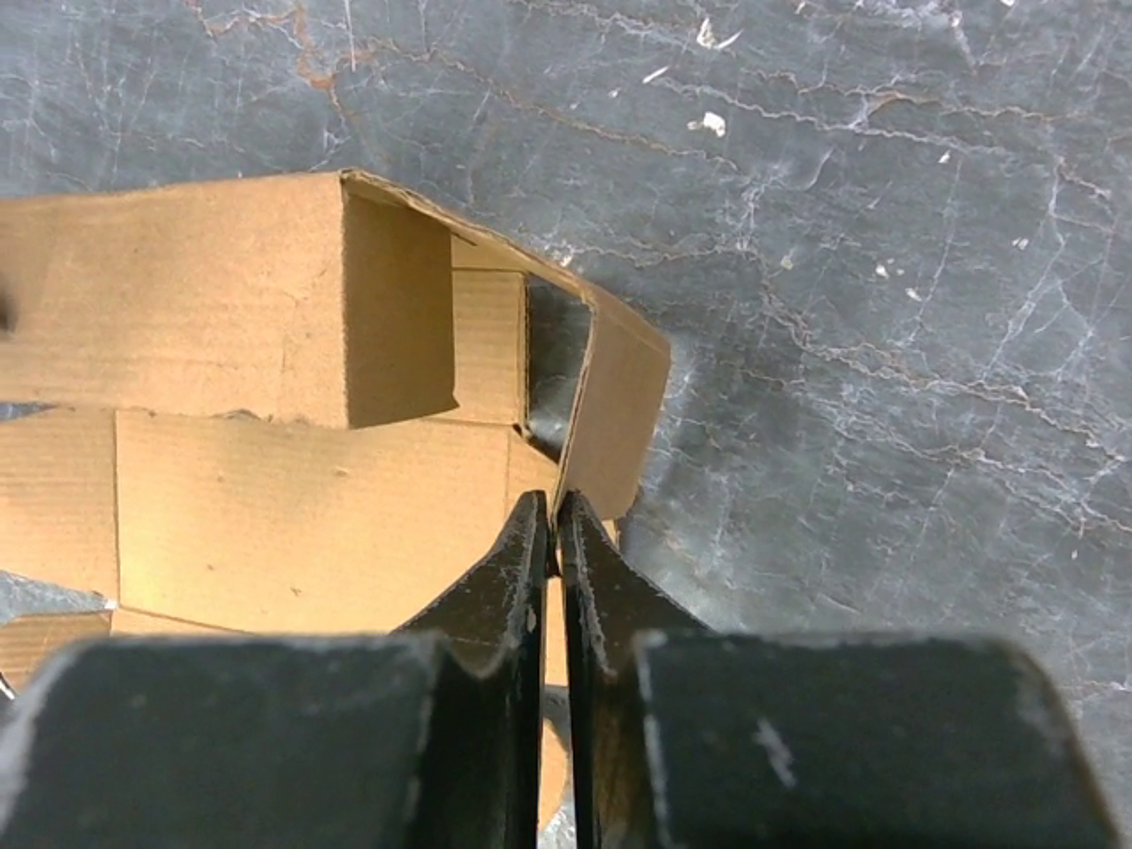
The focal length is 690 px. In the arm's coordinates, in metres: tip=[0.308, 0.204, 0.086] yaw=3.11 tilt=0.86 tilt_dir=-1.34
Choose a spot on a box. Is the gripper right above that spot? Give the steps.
Box: pixel (280, 361)
Going straight down, the gripper lands at: (619, 468)
Offset right in the picture ≈ -0.053 m
Offset up in the picture ≈ 0.032 m
Picture right, in the arm's axes = (cos(yaw), sin(yaw)) = (cos(3.11), sin(3.11)) = (-1.000, 0.032)
Picture up, in the arm's axes = (-sin(yaw), cos(yaw)) = (-0.032, -1.000)
Move = offset right × picture right + offset up × picture up = -0.053 × (-1.000, 0.032) + 0.032 × (-0.032, -1.000) = (0.052, -0.034) m
Target = tip + move = (0.308, 0.204) + (0.052, -0.034) = (0.360, 0.170) m
Length of the move = √(0.052² + (-0.034)²) = 0.062 m
Lined up (within 0.02 m)? 0.062 ≥ 0.02, so no
